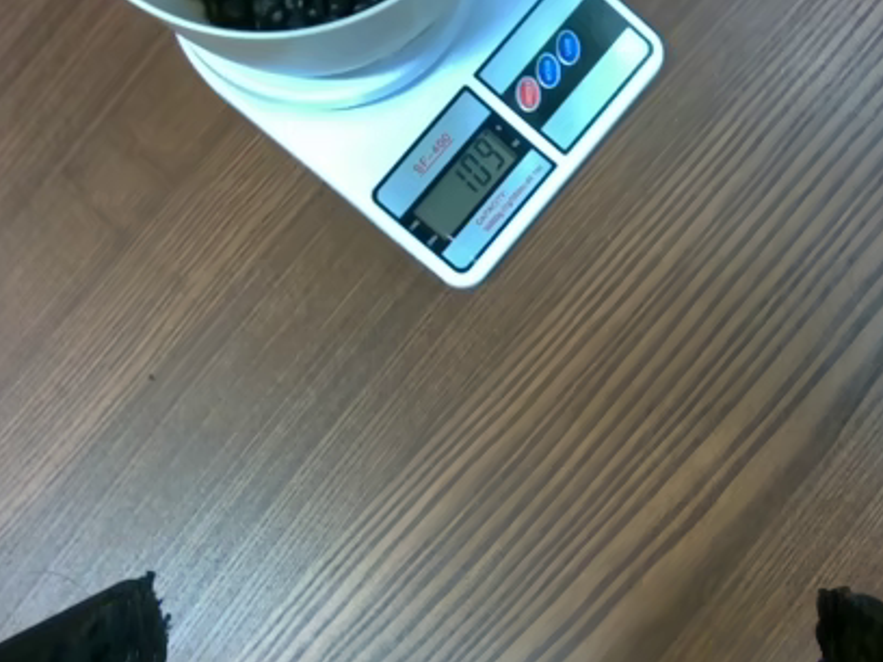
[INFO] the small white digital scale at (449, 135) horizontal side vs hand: Left
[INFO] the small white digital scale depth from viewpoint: 31.7cm
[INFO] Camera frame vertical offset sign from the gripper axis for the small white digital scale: Up
